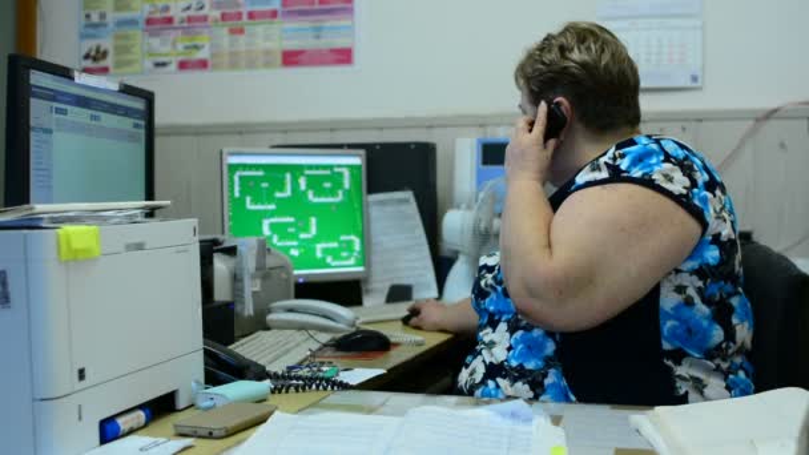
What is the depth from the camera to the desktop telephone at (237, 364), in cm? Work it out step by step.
Opposite edges: (204, 369), (266, 369)
Real size parallel to the image plane ≈ 9.7 cm
Size in pixels = 266 − 204 = 62 px
Focal length ≈ 850 px
Distance from the camera = focal length × real size / size in pixels = 850 × 9.7 / 62 = 133.0 cm
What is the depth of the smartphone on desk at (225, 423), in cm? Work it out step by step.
Opposite edges: (174, 432), (276, 409)
Real size parallel to the image plane ≈ 13.1 cm
Size in pixels = √((276 − 174)² + (432 − 409)²) = 105 px
Distance from the camera = focal length × real size / size in pixels = 850 × 13.1 / 105 = 106.0 cm
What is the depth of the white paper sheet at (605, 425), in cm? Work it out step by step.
Opposite edges: (567, 440), (648, 444)
Real size parallel to the image plane ≈ 10.0 cm
Size in pixels = √((648 − 567)² + (444 − 440)²) = 81 px
Distance from the camera = focal length × real size / size in pixels = 850 × 10.0 / 81 = 104.9 cm
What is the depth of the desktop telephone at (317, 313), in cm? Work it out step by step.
Opposite edges: (266, 315), (357, 321)
Real size parallel to the image plane ≈ 20.6 cm
Size in pixels = √((357 − 266)² + (321 − 315)²) = 91 px
Distance from the camera = focal length × real size / size in pixels = 850 × 20.6 / 91 = 192.4 cm
